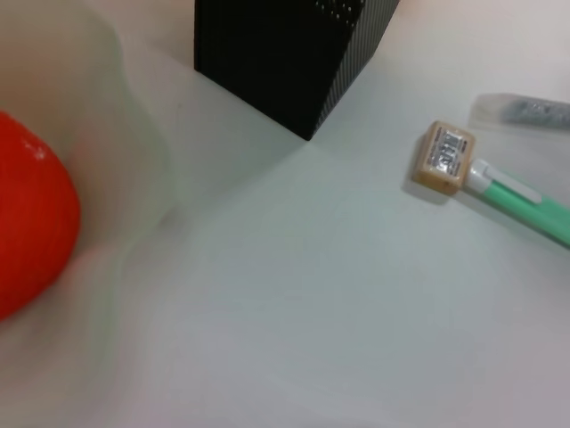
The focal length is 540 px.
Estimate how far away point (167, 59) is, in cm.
28.2
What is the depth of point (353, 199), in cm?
26.5
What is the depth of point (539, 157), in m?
0.29
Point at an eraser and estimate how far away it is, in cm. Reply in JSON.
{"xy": [444, 159], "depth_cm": 26.8}
